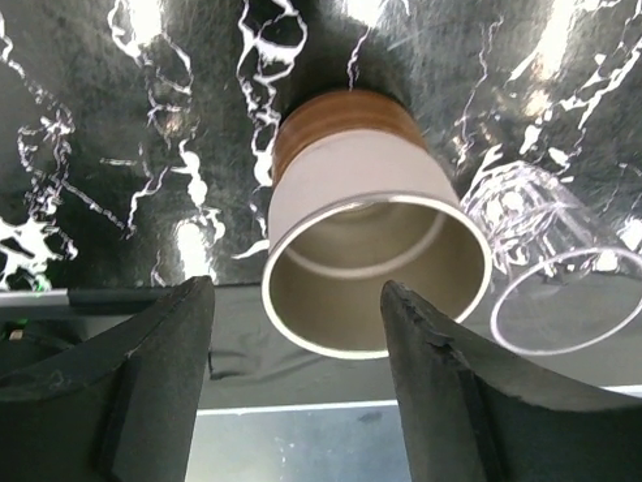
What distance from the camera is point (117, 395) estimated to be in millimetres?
73

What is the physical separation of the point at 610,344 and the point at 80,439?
0.37m

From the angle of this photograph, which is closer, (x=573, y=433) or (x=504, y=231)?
(x=573, y=433)

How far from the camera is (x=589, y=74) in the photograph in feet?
0.72

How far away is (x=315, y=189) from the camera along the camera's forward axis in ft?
0.53

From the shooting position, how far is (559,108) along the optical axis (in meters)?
0.23

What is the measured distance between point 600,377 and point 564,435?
1.211 feet

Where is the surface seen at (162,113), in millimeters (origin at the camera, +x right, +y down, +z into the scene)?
(-68, -54, 213)

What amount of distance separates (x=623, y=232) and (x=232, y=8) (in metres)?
0.24

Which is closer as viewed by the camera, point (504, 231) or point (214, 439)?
point (504, 231)

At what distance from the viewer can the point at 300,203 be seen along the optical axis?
16.0 cm

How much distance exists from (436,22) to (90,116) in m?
0.15

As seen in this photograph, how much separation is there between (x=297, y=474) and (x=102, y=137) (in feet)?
1.10

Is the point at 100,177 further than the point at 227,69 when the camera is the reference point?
Yes

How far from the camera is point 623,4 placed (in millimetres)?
200

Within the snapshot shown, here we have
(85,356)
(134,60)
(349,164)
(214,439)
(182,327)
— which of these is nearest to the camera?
(85,356)

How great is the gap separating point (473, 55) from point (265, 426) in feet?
0.96

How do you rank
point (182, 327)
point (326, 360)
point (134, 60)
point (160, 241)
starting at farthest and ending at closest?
point (326, 360)
point (160, 241)
point (134, 60)
point (182, 327)

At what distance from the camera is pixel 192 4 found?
18.6 centimetres

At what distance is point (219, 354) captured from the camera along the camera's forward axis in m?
0.32

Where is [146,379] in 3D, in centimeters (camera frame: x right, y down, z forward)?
(-3.0, 2.4, 8.6)

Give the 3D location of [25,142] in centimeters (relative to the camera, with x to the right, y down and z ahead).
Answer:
(-13.0, -4.3, 21.6)

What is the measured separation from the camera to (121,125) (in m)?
0.21
